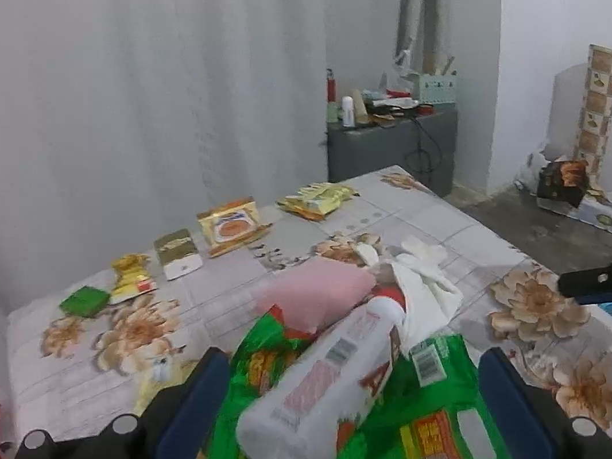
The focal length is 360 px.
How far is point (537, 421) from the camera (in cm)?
7.4
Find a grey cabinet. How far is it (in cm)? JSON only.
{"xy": [390, 145], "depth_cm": 117.6}
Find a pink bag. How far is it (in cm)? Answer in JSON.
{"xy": [318, 292], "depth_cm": 34.0}
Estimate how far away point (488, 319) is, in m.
0.349
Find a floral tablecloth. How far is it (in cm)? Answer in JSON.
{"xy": [510, 255], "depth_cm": 42.9}
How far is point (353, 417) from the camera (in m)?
0.214
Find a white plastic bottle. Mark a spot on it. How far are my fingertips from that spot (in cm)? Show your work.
Where the fingertips would meet: pixel (349, 355), depth ≈ 13.1 cm
White plastic bottle: pixel (318, 393), depth ≈ 20.5 cm
Ahead = object depth - fingertip depth = 20.5 - 13.1 = 7.4 cm
Right of the fingertips ≈ -1.9 cm
Down from the fingertips ≈ 4.5 cm
Total distance = sqrt(ahead^2 + right^2 + down^2) = sqrt(7.4^2 + (-1.9)^2 + 4.5^2) = 8.9 cm
